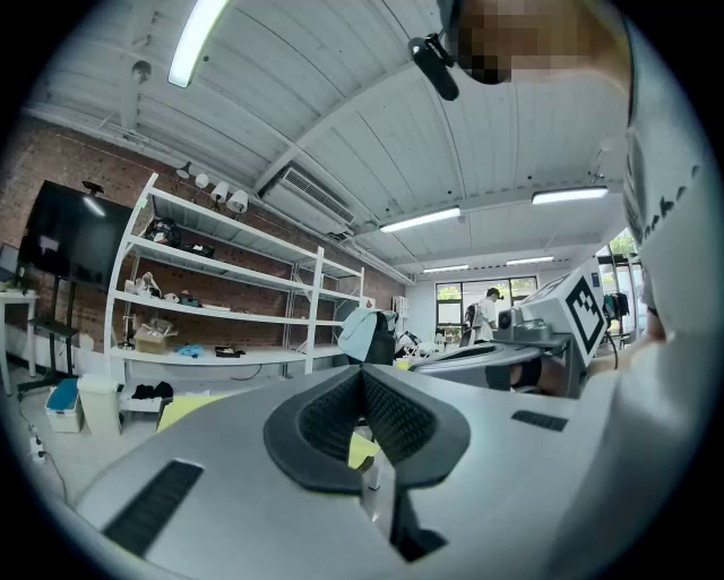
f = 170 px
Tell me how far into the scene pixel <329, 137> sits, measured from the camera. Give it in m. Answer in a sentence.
In camera coordinates, pixel <329, 137> has a depth of 1.476 m.
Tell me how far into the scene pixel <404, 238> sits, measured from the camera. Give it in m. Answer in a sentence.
In camera coordinates, pixel <404, 238> has a depth of 3.578 m.
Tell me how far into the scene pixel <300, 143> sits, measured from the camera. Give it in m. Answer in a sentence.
In camera coordinates, pixel <300, 143> has a depth of 1.347 m.
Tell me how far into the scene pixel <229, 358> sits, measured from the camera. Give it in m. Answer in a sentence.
In camera coordinates, pixel <229, 358> has a depth of 1.237 m.
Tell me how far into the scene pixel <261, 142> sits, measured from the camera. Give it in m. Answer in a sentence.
In camera coordinates, pixel <261, 142> has a depth of 1.447 m.
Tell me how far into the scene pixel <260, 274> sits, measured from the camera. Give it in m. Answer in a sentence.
In camera coordinates, pixel <260, 274> has a depth of 1.554 m.
